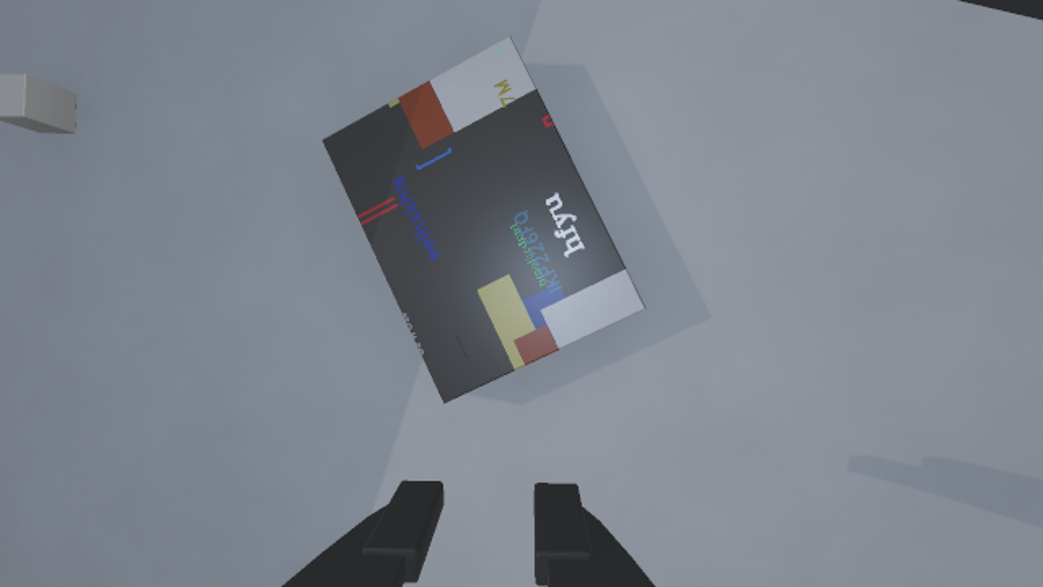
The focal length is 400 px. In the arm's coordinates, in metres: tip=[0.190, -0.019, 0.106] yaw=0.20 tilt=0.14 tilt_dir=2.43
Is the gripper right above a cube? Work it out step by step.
Cube: at (36, 105)
Where the gripper would land: (527, 393)
Error right in the picture ≈ -0.262 m
Error up in the picture ≈ 0.151 m
Picture right, in the arm's axes = (cos(yaw), sin(yaw)) = (cos(0.20), sin(0.20)) = (0.980, 0.199)
Picture up, in the arm's axes = (-sin(yaw), cos(yaw)) = (-0.199, 0.980)
Move = error right * picture right + error up * picture up = -0.262 * (0.980, 0.199) + 0.151 * (-0.199, 0.980) = (-0.287, 0.096) m
Target = tip + move = (0.190, -0.019) + (-0.287, 0.096) = (-0.097, 0.077) m
Distance to move = sqrt((-0.287)^2 + 0.096^2) = 0.303 m
Lined up (within 0.02 m)? 0.303 >= 0.02, so no
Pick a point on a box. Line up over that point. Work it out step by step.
Box: at (481, 222)
Where the gripper would land: (527, 393)
Error right in the picture ≈ -0.019 m
Error up in the picture ≈ 0.083 m
Picture right, in the arm's axes = (cos(yaw), sin(yaw)) = (cos(0.20), sin(0.20)) = (0.980, 0.199)
Picture up, in the arm's axes = (-sin(yaw), cos(yaw)) = (-0.199, 0.980)
Move = error right * picture right + error up * picture up = -0.019 * (0.980, 0.199) + 0.083 * (-0.199, 0.980) = (-0.035, 0.078) m
Target = tip + move = (0.190, -0.019) + (-0.035, 0.078) = (0.155, 0.059) m
Distance to move = sqrt((-0.035)^2 + 0.078^2) = 0.085 m
Already lined up (within 0.02 m)? 0.085 >= 0.02, so no
